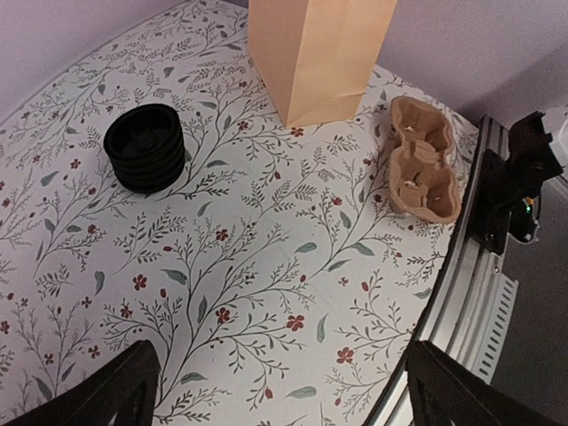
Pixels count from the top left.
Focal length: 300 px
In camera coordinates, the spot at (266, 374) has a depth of 265 mm.
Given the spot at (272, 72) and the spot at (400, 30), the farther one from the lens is the spot at (400, 30).
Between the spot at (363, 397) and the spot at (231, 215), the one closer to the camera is the spot at (363, 397).
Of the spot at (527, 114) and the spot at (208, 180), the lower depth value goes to the spot at (208, 180).
